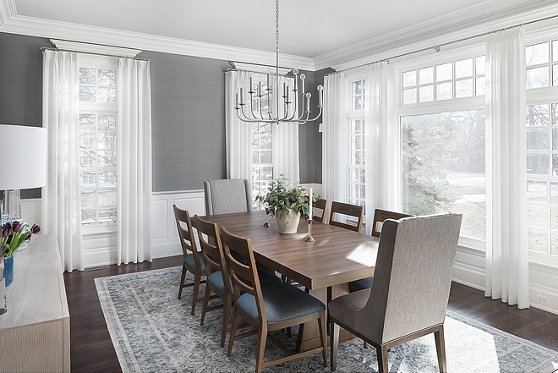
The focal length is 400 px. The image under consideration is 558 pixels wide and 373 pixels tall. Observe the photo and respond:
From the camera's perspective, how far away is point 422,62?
15.3 ft

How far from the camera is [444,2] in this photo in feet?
12.4

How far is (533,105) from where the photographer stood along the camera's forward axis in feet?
12.0

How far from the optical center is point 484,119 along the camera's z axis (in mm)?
4117

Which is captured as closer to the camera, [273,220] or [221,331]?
[221,331]

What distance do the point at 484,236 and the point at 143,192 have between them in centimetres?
399

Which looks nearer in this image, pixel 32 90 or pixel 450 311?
pixel 450 311

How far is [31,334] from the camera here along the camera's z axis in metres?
1.54

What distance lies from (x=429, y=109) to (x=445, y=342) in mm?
2700

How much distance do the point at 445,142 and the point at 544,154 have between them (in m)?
1.08

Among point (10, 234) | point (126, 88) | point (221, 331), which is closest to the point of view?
point (10, 234)

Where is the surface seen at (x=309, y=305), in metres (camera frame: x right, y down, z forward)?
(0.19, 0.74, 2.47)

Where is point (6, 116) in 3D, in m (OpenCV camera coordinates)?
(-2.99, -0.77, 4.36)

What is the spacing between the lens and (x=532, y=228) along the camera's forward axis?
3.72 meters

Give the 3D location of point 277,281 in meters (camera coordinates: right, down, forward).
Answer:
(-0.01, 0.71, 2.98)

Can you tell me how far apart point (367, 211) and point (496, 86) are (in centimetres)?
216

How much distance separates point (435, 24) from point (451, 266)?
121 inches

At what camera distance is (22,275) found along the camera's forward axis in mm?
2129

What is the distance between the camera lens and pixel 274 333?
3.03m

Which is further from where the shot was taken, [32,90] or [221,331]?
[32,90]

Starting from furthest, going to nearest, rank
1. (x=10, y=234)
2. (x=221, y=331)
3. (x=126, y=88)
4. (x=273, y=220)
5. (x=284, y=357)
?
(x=126, y=88)
(x=273, y=220)
(x=221, y=331)
(x=284, y=357)
(x=10, y=234)

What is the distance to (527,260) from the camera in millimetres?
3602

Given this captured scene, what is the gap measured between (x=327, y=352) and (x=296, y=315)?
18.4 inches
